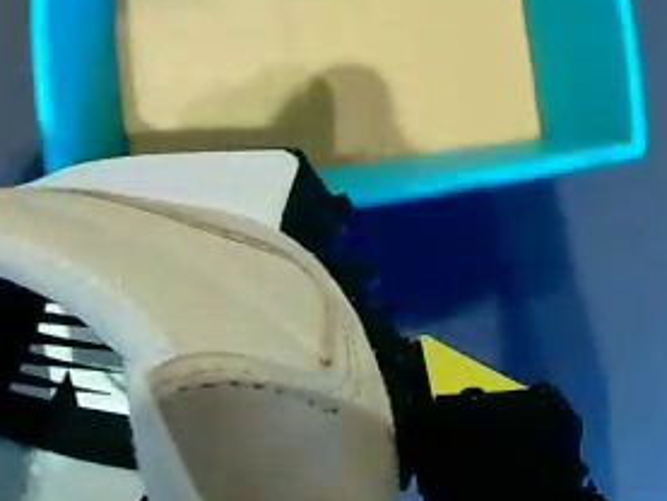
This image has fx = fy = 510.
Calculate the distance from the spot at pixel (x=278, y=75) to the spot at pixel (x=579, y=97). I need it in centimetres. Roughly 23.9 cm
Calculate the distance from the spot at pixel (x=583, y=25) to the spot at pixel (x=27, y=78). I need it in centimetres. Roughly 45.6 cm
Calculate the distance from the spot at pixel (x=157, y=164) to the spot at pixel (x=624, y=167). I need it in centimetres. Roughly 46.4 cm
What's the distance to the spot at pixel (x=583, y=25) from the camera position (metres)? Roughly 0.313 m
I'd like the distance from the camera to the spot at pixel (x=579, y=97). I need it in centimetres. Roughly 34.5 cm
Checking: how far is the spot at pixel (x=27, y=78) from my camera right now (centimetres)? Roughly 36.1 cm
